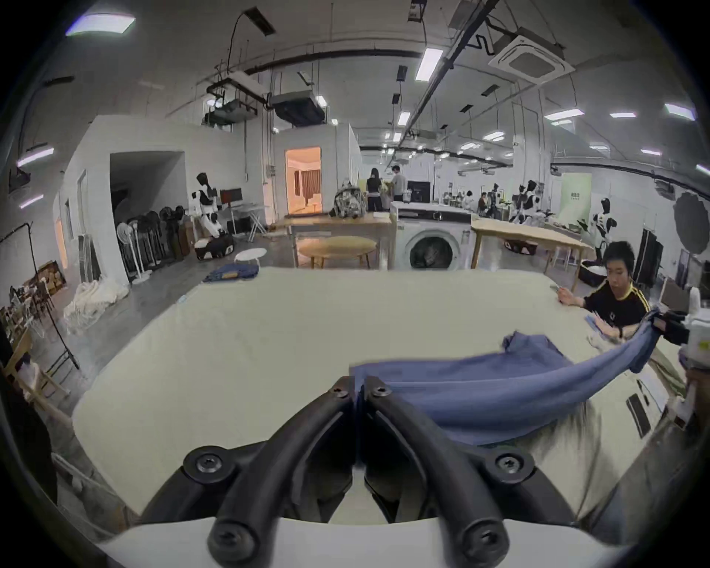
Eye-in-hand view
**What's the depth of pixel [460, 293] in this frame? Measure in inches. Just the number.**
32.7

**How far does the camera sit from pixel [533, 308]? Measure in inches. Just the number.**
27.0

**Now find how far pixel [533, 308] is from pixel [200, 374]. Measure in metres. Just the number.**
1.190

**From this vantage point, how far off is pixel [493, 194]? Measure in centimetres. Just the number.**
533.7

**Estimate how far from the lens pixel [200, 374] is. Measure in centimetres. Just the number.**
40.9

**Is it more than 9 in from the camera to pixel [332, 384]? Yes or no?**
yes

